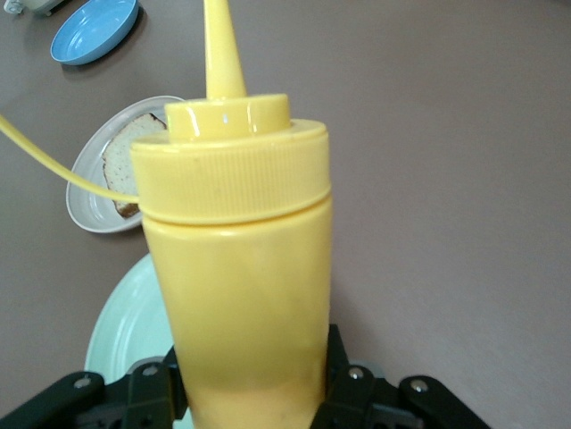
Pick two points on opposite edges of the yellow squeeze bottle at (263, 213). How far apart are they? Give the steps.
Real span ≈ 5.2 cm
Endpoints: (143, 219), (330, 211)
Span in the image = √((330 − 143)² + (219 − 211)²) = 187 px
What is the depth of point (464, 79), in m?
0.334
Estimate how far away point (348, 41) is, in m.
0.415
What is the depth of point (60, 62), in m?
0.627
